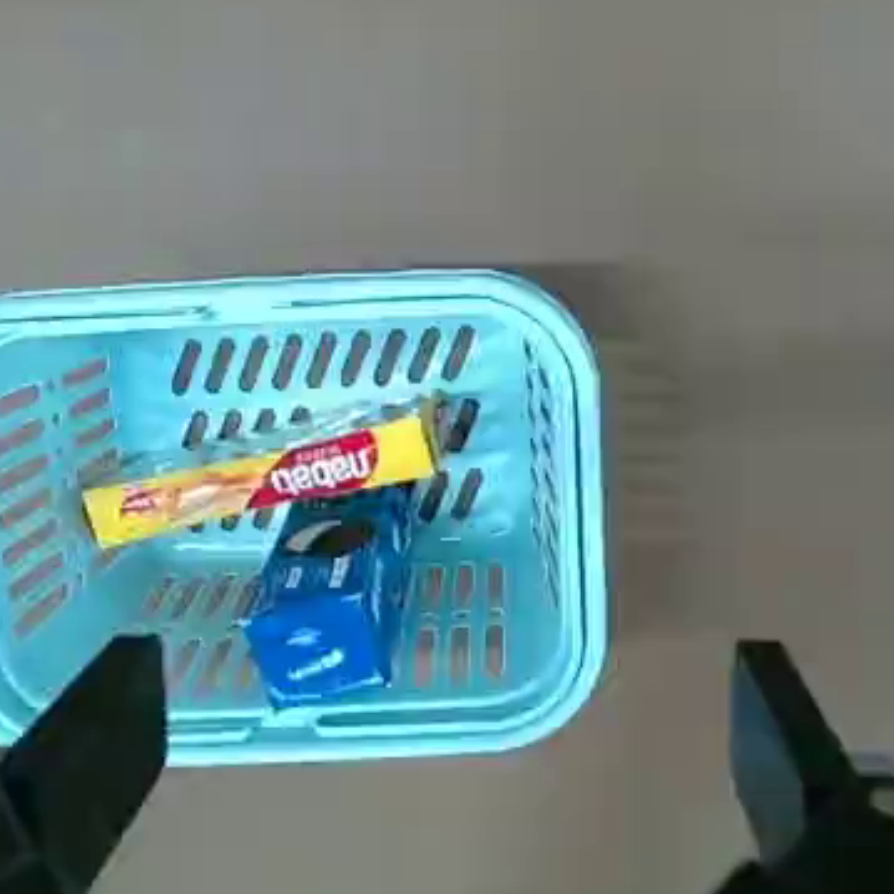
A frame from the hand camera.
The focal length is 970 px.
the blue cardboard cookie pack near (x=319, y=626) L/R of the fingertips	Left
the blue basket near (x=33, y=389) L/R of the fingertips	Left
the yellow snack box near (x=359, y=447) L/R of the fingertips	Left
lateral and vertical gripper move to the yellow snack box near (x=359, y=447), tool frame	Left 7.8 cm and down 5.4 cm
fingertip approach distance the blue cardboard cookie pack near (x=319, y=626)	29.4 cm
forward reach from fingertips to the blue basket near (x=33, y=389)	35.9 cm
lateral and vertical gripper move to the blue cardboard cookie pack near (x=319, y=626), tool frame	Left 8.6 cm and down 12.5 cm
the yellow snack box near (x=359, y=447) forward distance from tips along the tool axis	37.0 cm
